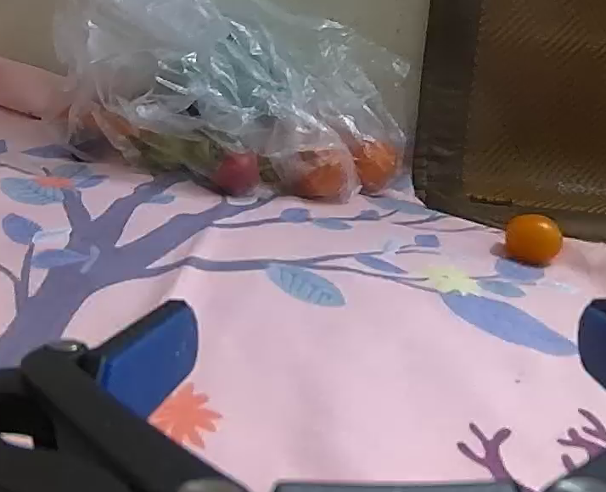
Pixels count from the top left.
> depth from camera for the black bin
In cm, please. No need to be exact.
not found
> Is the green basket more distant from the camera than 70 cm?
not visible
> Can you see a loose orange?
yes
> Pixel (149, 108) or pixel (502, 409), which one's closer?
pixel (502, 409)
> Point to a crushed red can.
no crushed red can in this image
